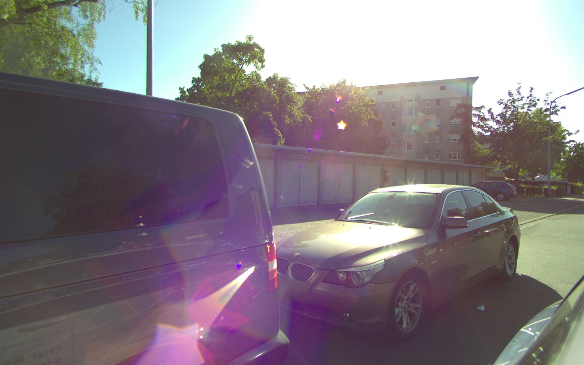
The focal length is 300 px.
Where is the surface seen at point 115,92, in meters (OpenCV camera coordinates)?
(-0.80, -0.39, 1.40)

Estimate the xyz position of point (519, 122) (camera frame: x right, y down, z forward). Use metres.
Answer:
(22.38, -5.29, 29.26)

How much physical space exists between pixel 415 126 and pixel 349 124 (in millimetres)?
23757

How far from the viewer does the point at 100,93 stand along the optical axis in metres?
1.38

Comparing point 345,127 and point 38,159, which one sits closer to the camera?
point 38,159

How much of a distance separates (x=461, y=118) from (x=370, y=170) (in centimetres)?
3576

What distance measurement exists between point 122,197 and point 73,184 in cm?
19

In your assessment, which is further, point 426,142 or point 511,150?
point 426,142

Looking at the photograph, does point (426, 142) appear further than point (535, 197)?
Yes

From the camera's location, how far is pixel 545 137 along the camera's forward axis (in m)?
31.3

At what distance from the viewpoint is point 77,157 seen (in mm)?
1285

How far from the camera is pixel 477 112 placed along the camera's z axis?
41488 mm

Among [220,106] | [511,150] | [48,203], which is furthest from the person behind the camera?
[511,150]

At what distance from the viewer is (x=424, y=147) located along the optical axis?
156 ft

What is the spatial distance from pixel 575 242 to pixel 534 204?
42.1 feet

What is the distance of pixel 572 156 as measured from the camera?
149ft

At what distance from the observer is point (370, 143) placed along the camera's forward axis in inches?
1379

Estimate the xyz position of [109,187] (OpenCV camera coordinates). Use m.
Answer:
(-0.80, 0.04, 1.35)

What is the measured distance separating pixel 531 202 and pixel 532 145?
18665 millimetres

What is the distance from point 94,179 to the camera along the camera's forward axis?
1312 millimetres

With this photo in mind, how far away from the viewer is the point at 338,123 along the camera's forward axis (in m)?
28.8

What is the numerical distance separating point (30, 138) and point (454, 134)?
5283cm

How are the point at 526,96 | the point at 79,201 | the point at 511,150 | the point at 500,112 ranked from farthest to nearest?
the point at 500,112 > the point at 511,150 > the point at 526,96 > the point at 79,201
